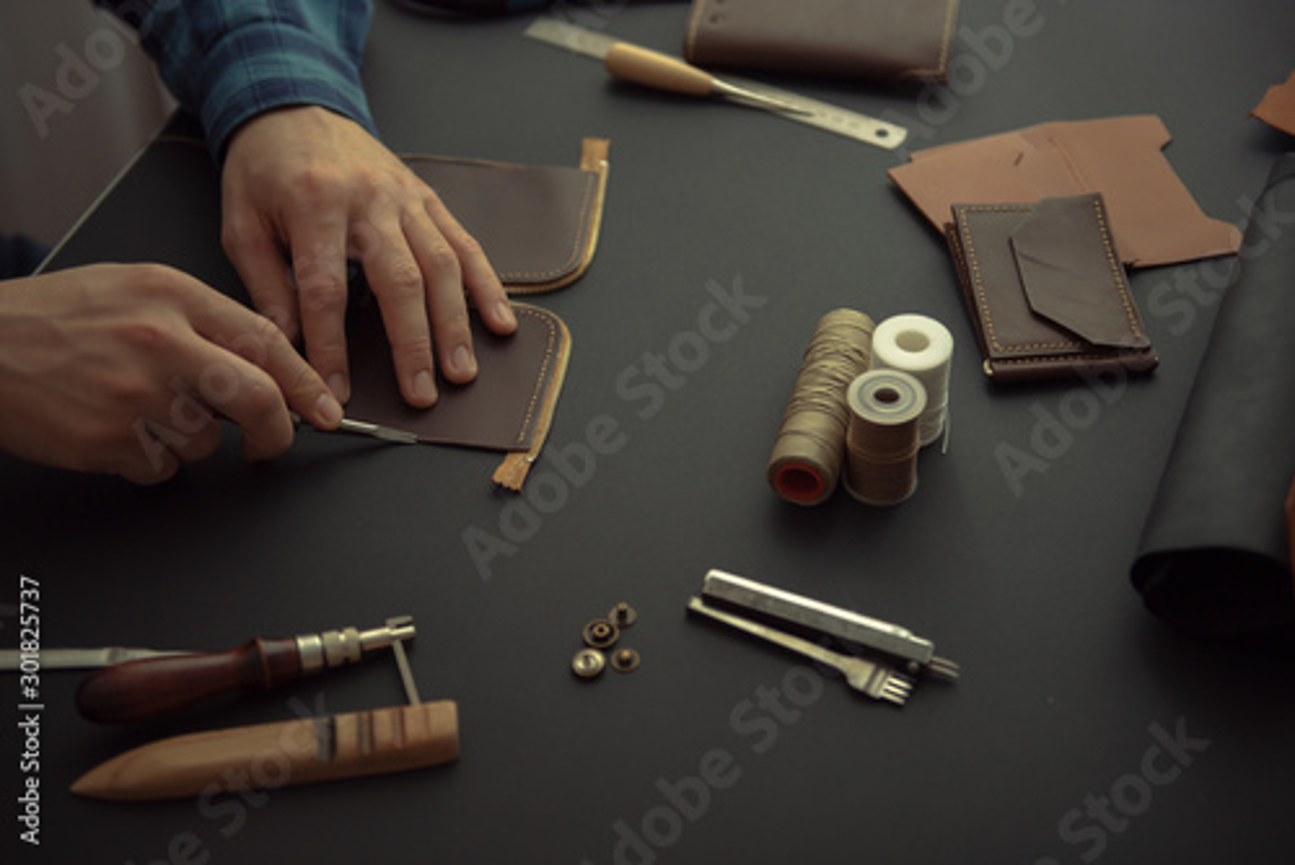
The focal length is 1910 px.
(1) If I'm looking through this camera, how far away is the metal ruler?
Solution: Approx. 0.925 m
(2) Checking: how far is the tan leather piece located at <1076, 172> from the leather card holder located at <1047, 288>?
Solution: Approx. 0.089 m
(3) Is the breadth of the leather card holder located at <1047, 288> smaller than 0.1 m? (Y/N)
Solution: Y
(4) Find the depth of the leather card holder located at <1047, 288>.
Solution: Approx. 0.800 m
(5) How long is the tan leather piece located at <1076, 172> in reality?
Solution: Approx. 0.152 m
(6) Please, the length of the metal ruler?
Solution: Approx. 0.186 m
